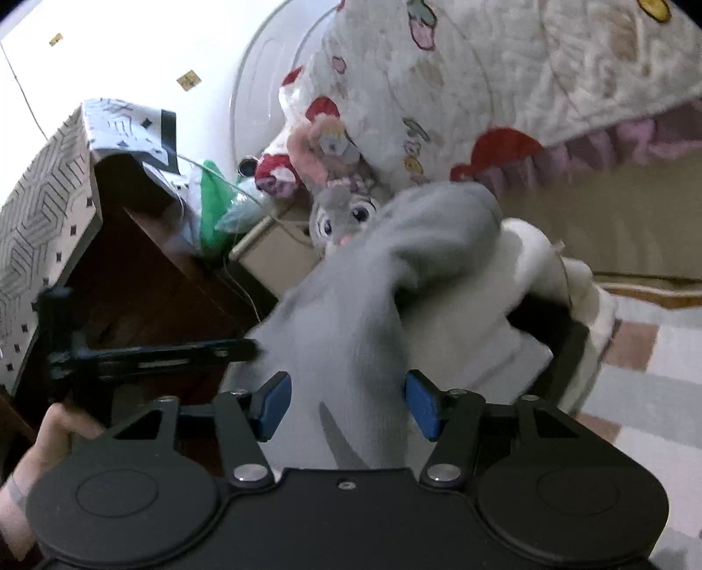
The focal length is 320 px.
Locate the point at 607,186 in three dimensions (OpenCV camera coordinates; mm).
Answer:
(297, -136, 266)

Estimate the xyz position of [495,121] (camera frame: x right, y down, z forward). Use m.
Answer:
(0.183, -0.226, 0.326)

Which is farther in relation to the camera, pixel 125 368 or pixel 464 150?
pixel 464 150

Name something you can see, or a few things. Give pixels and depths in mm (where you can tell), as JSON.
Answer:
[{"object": "grey garment", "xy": [351, 319]}, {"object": "checked rug", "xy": [649, 359]}, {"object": "dark wooden cabinet", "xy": [131, 272], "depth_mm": 458}]

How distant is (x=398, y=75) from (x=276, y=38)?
0.946 metres

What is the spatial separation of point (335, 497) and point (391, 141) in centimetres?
57.2

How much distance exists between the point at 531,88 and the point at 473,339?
0.908 ft

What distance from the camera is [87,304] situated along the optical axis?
436mm

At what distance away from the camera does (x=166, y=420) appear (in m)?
0.073

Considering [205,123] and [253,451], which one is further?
[205,123]

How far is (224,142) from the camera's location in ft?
3.171

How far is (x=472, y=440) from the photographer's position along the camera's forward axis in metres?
0.068

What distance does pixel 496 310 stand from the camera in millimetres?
222

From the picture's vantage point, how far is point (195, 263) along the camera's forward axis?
619 millimetres

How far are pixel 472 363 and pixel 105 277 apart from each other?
1.802 ft

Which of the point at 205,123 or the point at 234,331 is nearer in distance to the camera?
the point at 234,331

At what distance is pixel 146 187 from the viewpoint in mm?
519

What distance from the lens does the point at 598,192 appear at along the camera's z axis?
28.3 centimetres
